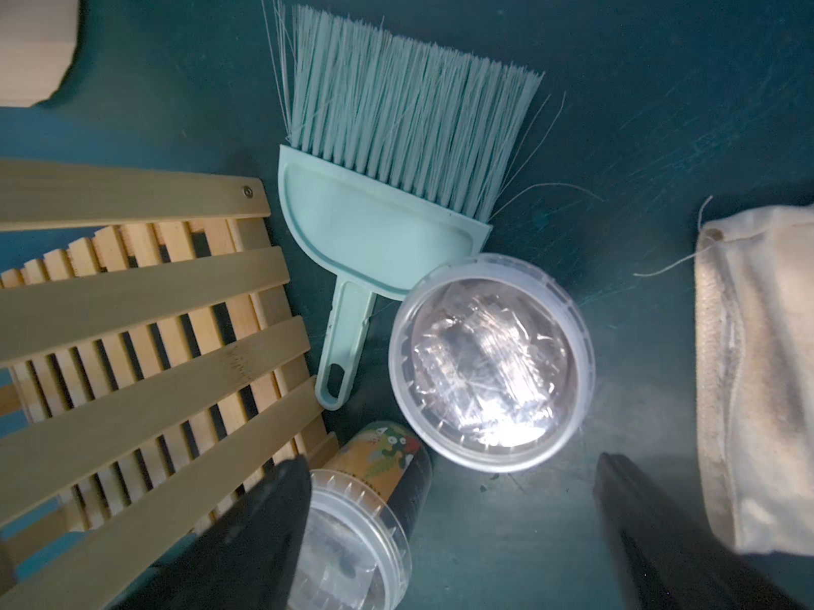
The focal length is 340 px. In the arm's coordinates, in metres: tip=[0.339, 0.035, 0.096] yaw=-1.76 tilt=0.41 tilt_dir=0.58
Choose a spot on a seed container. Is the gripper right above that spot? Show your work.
Seed container: at (491, 362)
Where the gripper would land: (471, 429)
Error right in the picture ≈ 0.006 m
Error up in the picture ≈ 0.023 m
Picture right, in the arm's axes = (cos(yaw), sin(yaw)) = (cos(-1.76), sin(-1.76)) = (-0.188, -0.982)
Picture up, in the arm's axes = (-sin(yaw), cos(yaw)) = (0.982, -0.188)
Move = error right · picture right + error up · picture up = 0.006 · (-0.188, -0.982) + 0.023 · (0.982, -0.188) = (0.021, -0.010) m
Goal = tip + move = (0.339, 0.035) + (0.021, -0.010) = (0.360, 0.025) m
Length of the move = √(0.021² + (-0.010)²) = 0.023 m
Lined up (within 0.02 m)? 0.023 ≥ 0.02, so no
